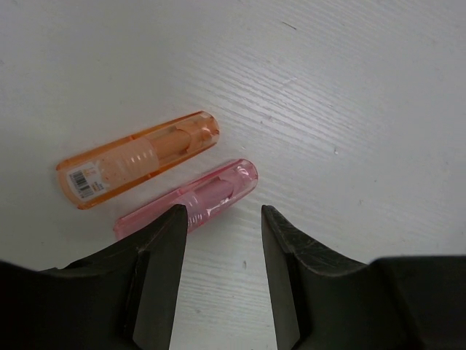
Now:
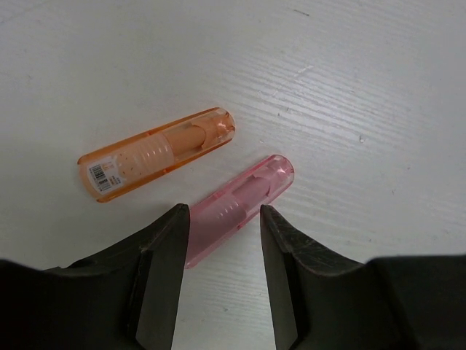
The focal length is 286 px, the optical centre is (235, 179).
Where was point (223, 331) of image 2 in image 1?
[195, 332]
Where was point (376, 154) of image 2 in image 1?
[348, 166]
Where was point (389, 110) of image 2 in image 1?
[362, 126]
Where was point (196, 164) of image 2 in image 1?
[178, 167]
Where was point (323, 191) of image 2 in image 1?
[298, 198]
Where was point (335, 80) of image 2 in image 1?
[316, 94]
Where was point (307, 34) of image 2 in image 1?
[293, 47]
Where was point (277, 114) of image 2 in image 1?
[260, 122]
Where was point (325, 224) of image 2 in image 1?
hidden
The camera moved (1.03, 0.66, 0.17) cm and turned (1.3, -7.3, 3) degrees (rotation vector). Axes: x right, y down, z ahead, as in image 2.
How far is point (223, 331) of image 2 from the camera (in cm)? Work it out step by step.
In image 1: (195, 332)
Lens distortion: small
Corrected for the turn = (195, 332) rotated by (-1.3, 7.3, -3) degrees = (240, 340)
Disparity in x = 240 - 223 = 17 px
Pixels from centre = 240 - 235 = 5 px
Depth = (focal length * move right - pixels from centre * move ahead) / disparity = (286 * 1.03 - 5 * 0.17) / 17 = (294.58 - 0.85) / 17 = 293.73 / 17 = 17.3 cm
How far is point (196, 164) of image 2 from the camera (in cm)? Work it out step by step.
In image 1: (178, 167)
Lens distortion: small
Corrected for the turn = (178, 167) rotated by (-1.3, 7.3, -3) degrees = (215, 176)
Disparity in x = 215 - 196 = 19 px
Pixels from centre = 215 - 235 = -20 px
Depth = (focal length * move right - pixels from centre * move ahead) / disparity = (286 * 1.03 - (-20) * 0.17) / 19 = (294.58 - (-3.4)) / 19 = 297.98 / 19 = 15.7 cm
